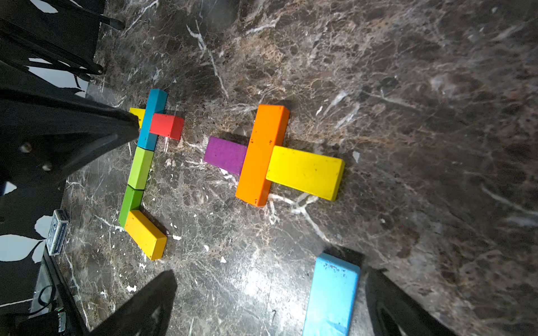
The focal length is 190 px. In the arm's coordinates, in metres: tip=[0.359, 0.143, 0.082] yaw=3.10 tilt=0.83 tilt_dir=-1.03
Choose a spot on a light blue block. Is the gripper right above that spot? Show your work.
Light blue block: at (331, 293)
Spot straight below the gripper: (312, 255)
Offset right in the image ≈ 0.017 m
Offset up in the image ≈ -0.019 m
Image right, in the arm's axes = (cos(yaw), sin(yaw)) = (cos(3.10), sin(3.10)) = (-0.999, 0.042)
Image up, in the arm's axes = (-sin(yaw), cos(yaw)) = (-0.042, -0.999)
Move = offset right · image right + offset up · image up = 0.017 · (-0.999, 0.042) + (-0.019) · (-0.042, -0.999) = (-0.016, 0.020) m
Target = tip + move = (0.359, 0.143) + (-0.016, 0.020) = (0.343, 0.163) m
Length of the move = √((-0.016)² + 0.020²) = 0.026 m
Lined up (within 0.02 m)? 0.026 ≥ 0.02, so no
